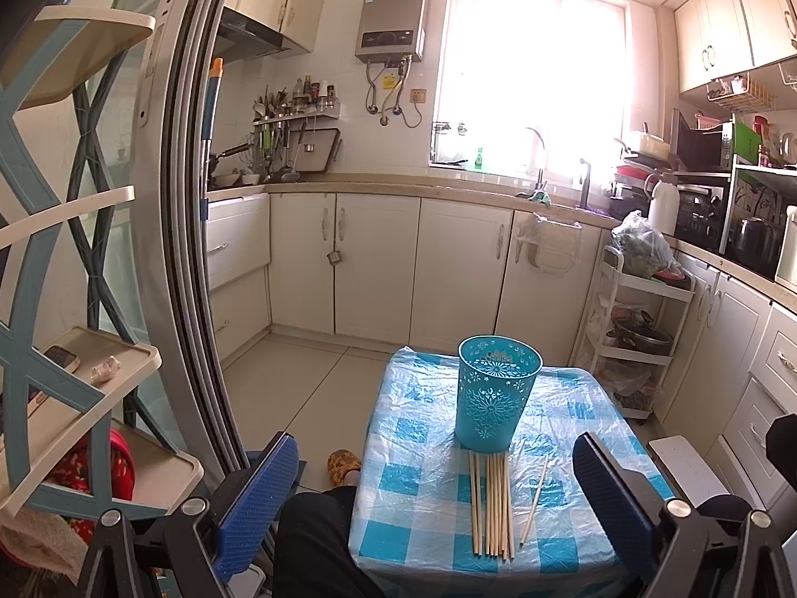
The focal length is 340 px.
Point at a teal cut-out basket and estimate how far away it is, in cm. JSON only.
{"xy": [496, 385], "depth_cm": 46.4}
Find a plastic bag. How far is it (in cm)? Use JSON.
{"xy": [646, 252], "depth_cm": 97.7}
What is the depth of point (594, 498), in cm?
8.9
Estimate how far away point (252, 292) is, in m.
1.413
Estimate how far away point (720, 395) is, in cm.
80.7
